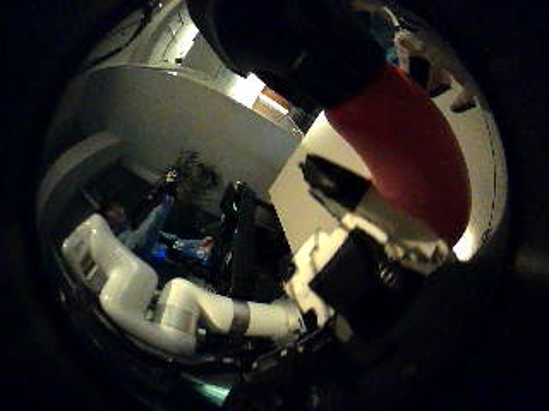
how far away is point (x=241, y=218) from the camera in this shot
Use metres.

0.670

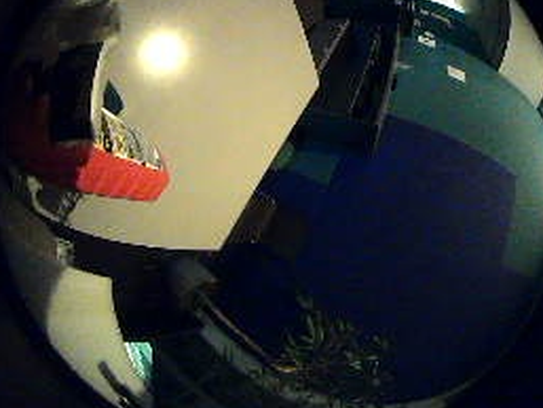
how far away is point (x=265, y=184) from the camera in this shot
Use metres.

1.758

